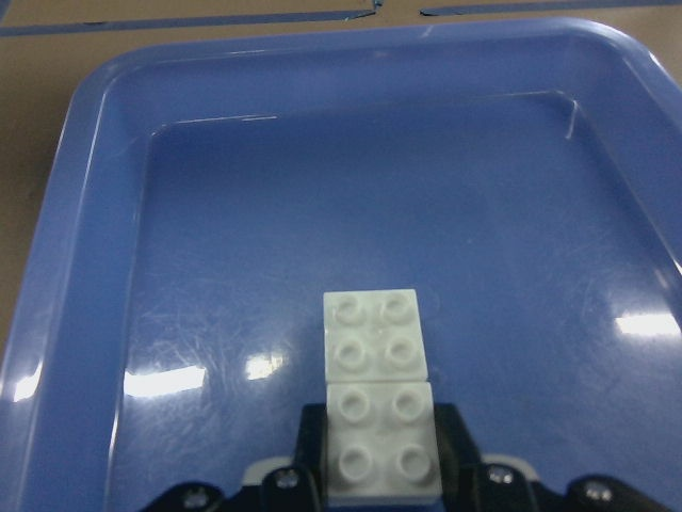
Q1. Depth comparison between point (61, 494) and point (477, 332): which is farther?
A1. point (477, 332)

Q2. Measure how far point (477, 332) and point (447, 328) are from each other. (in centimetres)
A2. 1.1 cm

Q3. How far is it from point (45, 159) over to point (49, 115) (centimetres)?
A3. 3.3 cm

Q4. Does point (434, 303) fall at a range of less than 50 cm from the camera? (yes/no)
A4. yes

